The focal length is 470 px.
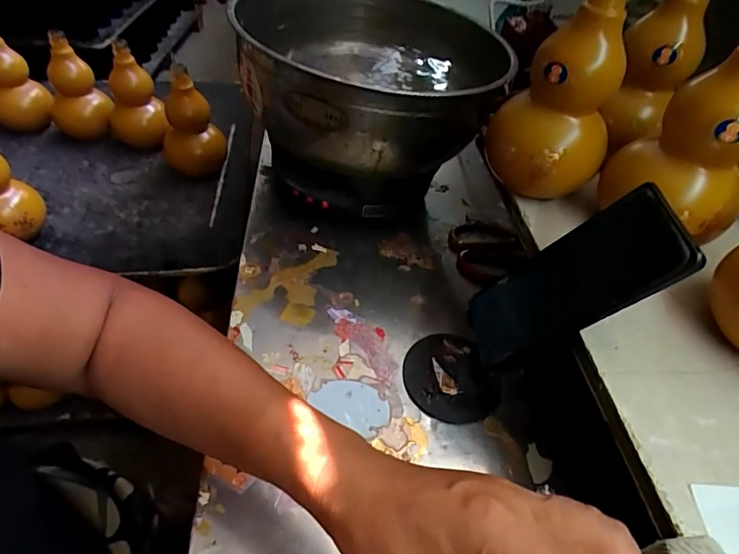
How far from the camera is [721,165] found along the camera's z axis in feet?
1.136

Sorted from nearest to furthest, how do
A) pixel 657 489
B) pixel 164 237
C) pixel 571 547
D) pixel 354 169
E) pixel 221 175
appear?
pixel 571 547 → pixel 657 489 → pixel 354 169 → pixel 164 237 → pixel 221 175

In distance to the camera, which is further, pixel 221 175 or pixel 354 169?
pixel 221 175

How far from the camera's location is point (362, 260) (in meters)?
0.553

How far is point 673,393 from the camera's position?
302 mm

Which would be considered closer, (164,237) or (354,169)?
(354,169)

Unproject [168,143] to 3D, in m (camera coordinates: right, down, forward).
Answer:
(-0.326, -0.215, 0.754)

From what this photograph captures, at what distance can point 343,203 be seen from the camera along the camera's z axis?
529mm

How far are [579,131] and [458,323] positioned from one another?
0.208 meters

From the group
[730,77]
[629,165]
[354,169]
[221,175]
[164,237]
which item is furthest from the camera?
[221,175]

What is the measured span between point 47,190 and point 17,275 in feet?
2.025

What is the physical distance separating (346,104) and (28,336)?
0.993 feet

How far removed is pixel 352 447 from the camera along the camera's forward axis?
0.238 meters

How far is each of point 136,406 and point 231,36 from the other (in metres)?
1.928

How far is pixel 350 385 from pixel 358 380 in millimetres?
10

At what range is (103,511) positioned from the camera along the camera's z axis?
1.264ft

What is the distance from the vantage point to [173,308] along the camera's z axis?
0.313 meters

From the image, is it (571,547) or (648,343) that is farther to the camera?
(648,343)

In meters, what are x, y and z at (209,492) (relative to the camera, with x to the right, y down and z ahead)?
(-0.119, 0.160, 0.343)

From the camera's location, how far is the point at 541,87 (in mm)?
372

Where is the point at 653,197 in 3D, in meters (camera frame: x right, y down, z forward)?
(0.187, -0.052, 0.310)

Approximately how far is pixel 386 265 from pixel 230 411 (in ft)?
1.054

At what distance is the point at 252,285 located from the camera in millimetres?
488
